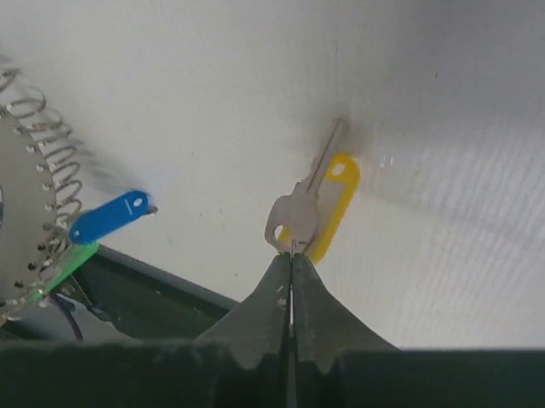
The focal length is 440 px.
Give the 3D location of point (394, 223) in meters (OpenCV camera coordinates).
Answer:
(0.052, 0.008, 0.185)

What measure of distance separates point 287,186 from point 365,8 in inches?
3.56

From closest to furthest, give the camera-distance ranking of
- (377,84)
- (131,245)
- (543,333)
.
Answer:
(377,84), (543,333), (131,245)

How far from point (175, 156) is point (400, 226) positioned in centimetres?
12.0

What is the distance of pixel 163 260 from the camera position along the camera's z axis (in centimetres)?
32.5

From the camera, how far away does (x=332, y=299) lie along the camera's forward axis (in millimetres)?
100

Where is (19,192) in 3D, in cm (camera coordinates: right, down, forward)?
(-14.0, -0.6, 25.0)

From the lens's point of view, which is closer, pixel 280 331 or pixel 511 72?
pixel 280 331

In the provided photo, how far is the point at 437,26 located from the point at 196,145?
0.126 meters

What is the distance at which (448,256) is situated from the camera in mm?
183

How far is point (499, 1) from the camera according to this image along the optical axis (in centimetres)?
11.2

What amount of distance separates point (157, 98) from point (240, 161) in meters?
0.048

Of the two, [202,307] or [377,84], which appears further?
[202,307]

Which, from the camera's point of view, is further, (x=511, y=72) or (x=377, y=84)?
(x=377, y=84)

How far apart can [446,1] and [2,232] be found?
0.251 m

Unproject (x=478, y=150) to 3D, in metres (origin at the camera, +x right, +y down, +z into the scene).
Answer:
(0.069, -0.018, 0.144)

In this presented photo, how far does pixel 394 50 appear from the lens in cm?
13.6

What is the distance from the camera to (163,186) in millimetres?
255

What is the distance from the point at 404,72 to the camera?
139 mm

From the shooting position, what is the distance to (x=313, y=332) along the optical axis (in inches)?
3.17

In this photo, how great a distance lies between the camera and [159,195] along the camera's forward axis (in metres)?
0.265

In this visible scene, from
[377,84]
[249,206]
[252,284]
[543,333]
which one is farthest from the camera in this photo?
[252,284]

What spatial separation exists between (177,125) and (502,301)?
0.169 metres
